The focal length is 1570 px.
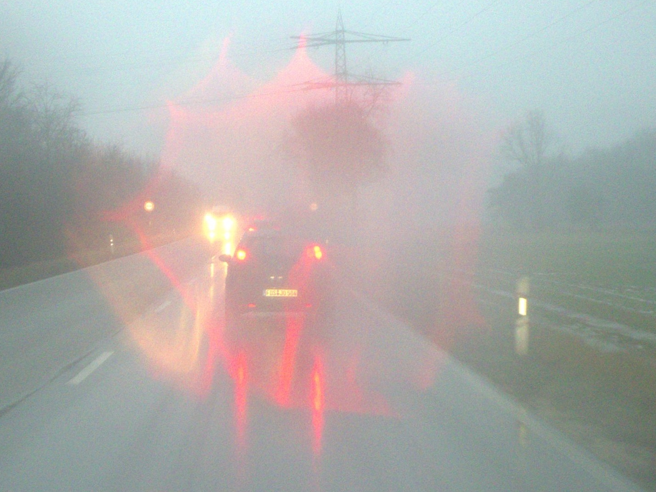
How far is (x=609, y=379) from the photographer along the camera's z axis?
1473cm

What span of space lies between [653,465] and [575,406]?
130 inches

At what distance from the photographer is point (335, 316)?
22618 mm

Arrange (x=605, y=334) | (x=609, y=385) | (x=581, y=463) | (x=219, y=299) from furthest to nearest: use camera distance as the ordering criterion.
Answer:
(x=219, y=299) > (x=605, y=334) > (x=609, y=385) > (x=581, y=463)

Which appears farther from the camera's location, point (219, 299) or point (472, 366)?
point (219, 299)

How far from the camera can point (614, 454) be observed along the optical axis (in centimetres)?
1086

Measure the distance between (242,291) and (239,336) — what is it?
2.10 ft

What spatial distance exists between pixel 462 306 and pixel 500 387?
988 mm

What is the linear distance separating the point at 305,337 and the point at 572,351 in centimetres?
604

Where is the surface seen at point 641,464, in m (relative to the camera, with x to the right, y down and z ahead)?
(2.08, 1.44, 10.51)

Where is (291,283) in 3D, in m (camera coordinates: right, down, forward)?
(-0.52, 0.54, 22.63)

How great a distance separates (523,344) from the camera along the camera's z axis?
17.4m

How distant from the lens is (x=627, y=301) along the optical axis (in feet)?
56.6

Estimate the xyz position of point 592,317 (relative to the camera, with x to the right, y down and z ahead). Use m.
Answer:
(2.93, 0.79, 17.49)

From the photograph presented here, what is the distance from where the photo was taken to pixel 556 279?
56.8 feet

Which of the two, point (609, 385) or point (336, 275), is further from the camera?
point (336, 275)

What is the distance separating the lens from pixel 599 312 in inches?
686

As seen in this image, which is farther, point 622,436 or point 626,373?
point 626,373

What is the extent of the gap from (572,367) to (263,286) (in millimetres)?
6522

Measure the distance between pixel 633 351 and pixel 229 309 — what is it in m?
8.09

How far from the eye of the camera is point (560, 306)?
17.4m

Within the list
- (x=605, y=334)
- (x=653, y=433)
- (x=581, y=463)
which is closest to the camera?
(x=581, y=463)

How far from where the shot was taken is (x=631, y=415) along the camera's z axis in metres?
12.5
